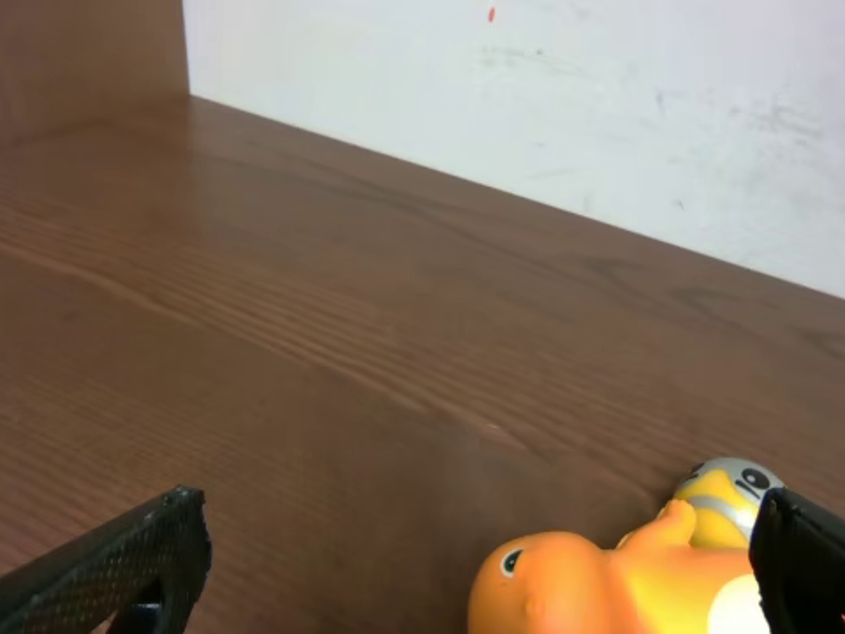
Prompt: Give the two-axis move, ignoring depth, that centers the gripper on the orange toy seen at (657, 587). In m, please. Just the number. Positive means right and down.
Response: (+0.069, +0.109)

Prompt: How much approach distance remains between the fingertips and the orange toy seen at (657, 587) (m)? Just the number.
Response: 0.074

